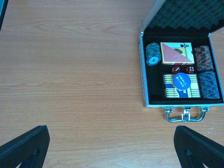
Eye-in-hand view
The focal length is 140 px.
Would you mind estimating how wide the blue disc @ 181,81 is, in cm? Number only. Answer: 4.8
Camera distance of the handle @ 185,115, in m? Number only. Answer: 0.348
